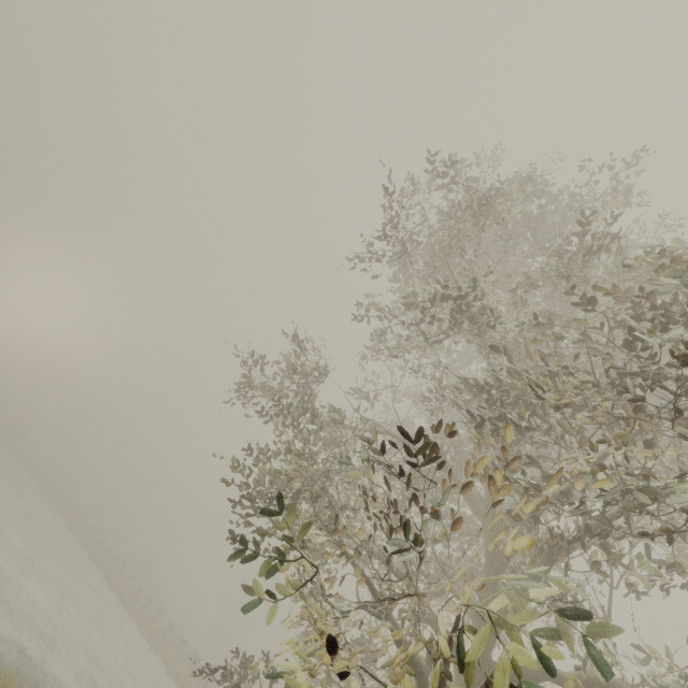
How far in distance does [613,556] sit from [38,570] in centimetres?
2516

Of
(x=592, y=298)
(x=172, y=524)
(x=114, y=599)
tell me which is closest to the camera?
(x=592, y=298)

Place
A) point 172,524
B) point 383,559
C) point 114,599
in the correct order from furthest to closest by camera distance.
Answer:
point 172,524 > point 114,599 > point 383,559

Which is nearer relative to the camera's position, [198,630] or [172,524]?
[198,630]

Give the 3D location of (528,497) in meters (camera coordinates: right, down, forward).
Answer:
(2.26, 1.88, 4.21)

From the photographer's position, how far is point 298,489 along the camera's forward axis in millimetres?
6422

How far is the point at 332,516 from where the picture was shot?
6.43 meters

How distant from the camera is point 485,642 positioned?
5.03 ft

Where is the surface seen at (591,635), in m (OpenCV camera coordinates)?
(1.05, 1.24, 1.46)

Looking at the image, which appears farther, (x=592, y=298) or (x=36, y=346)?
(x=36, y=346)

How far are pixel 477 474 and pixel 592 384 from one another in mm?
2322

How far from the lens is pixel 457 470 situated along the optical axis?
328 inches

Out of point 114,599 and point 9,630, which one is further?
point 114,599

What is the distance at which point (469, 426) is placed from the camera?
479 centimetres

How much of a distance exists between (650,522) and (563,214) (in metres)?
7.03

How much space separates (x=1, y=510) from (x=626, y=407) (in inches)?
1245

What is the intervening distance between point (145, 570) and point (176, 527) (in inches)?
1090

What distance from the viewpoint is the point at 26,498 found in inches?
1232

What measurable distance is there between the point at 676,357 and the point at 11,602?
1904cm
